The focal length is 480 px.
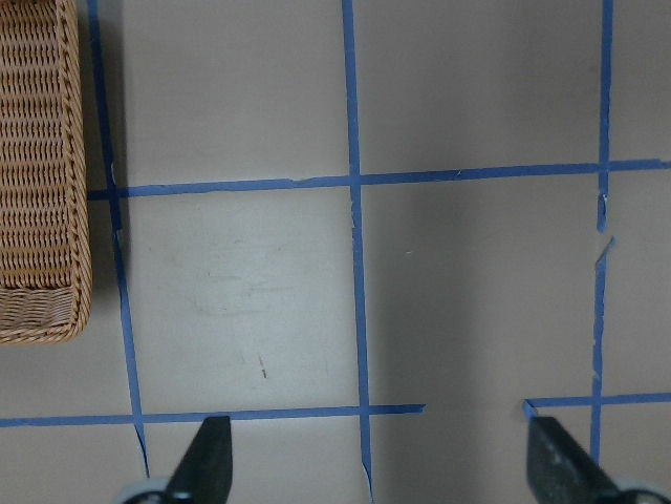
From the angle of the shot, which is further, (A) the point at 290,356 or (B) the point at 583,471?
(A) the point at 290,356

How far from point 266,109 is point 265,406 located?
11.93 inches

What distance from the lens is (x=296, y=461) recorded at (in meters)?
0.519

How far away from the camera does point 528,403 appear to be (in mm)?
505

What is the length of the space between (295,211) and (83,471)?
0.368 m

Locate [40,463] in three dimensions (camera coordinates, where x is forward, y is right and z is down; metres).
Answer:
(0.525, -0.327, 0.231)

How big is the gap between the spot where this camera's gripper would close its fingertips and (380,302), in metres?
0.333

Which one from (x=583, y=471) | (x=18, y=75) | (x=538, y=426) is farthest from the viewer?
(x=18, y=75)

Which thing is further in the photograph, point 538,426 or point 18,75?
point 18,75

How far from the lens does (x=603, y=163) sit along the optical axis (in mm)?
468

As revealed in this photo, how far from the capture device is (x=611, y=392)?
502 millimetres

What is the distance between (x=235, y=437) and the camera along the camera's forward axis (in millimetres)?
516

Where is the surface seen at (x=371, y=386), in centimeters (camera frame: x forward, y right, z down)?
(50.6, 3.3, 14.1)

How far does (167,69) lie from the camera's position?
46.3cm

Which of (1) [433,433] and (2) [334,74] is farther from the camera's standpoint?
(1) [433,433]

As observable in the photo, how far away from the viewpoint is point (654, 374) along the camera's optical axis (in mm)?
498

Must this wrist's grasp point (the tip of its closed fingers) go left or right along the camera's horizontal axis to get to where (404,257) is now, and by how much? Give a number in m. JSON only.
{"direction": "right", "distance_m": 0.052}

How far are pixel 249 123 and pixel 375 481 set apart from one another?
395 mm

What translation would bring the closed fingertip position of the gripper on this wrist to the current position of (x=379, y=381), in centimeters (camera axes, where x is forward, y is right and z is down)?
(34.4, 2.9, 7.7)

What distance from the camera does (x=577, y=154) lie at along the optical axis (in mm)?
467

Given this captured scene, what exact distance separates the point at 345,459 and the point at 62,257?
35.5 cm

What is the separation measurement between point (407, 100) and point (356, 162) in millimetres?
75

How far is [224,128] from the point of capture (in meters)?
0.470

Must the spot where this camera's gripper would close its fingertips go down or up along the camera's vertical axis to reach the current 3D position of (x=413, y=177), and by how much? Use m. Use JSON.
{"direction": "up", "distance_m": 0.130}

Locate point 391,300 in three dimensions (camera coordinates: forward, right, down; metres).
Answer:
(0.492, 0.052, 0.050)

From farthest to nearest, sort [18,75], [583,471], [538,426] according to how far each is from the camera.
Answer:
1. [18,75]
2. [538,426]
3. [583,471]

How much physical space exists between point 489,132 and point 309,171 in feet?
0.579
